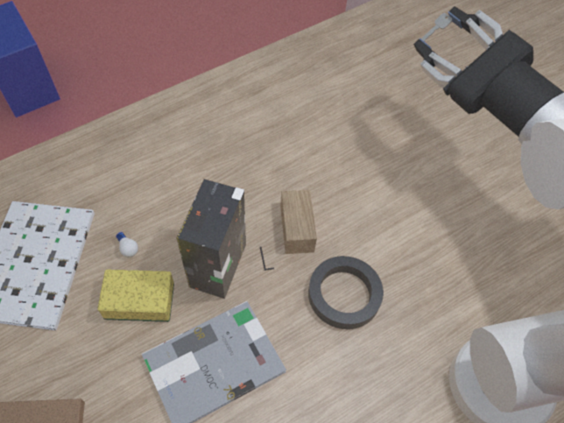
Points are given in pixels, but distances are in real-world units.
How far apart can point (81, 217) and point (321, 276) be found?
0.406 metres

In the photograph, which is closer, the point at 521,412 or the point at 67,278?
the point at 521,412

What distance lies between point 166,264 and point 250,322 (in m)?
0.168

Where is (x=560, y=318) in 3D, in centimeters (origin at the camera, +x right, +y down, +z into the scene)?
(32.7, 12.6, 68.4)

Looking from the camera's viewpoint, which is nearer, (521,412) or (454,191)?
(521,412)

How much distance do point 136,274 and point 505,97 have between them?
554 millimetres

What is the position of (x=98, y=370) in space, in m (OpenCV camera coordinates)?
(-0.264, 0.230, 0.782)

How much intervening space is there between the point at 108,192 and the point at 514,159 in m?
0.714

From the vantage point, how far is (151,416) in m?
0.753

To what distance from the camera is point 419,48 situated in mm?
768

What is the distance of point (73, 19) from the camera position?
243.7 centimetres

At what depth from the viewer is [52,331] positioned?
0.809m

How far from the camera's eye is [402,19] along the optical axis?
3.932 feet

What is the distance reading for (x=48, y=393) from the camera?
76.2 cm

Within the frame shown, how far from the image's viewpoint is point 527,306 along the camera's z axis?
0.864m

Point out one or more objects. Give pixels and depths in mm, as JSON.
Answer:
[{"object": "book", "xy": [212, 365], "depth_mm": 782}, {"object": "block", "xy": [298, 222], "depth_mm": 872}, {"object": "bulb", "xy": [127, 245], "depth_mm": 858}]

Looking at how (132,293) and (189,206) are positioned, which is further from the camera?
(189,206)

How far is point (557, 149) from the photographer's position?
629 millimetres
